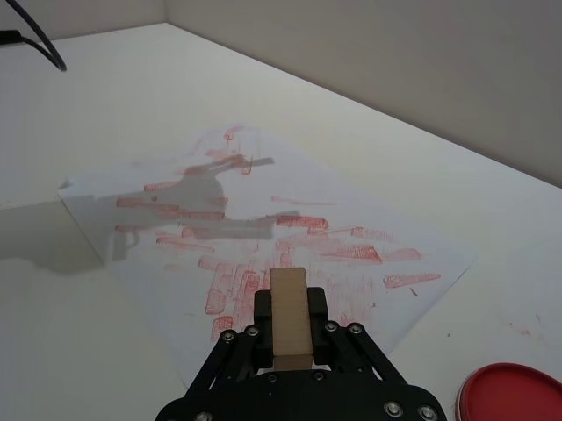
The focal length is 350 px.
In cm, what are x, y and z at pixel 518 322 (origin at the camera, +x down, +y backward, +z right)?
(7.2, -21.8, 15.1)

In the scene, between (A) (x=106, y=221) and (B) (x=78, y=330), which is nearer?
(B) (x=78, y=330)

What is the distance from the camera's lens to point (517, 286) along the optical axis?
9.42 inches

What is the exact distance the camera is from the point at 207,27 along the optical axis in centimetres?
64.1

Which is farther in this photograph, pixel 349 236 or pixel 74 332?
pixel 349 236

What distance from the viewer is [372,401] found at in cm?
9.8

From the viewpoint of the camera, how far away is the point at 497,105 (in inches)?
13.58

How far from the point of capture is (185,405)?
9.9cm

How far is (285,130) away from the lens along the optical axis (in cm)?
39.0

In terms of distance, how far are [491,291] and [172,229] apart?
236 mm

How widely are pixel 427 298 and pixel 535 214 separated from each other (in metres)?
0.148

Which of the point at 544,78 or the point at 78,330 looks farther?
the point at 544,78

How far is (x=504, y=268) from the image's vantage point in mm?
251

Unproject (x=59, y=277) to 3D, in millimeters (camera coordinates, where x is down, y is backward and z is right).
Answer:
(46, -234, -153)

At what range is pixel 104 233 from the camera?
265mm

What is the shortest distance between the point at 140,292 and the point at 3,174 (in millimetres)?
216

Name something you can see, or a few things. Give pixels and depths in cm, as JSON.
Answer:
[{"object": "stamp", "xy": [289, 295], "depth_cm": 15.7}]

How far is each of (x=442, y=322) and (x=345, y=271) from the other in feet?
0.224
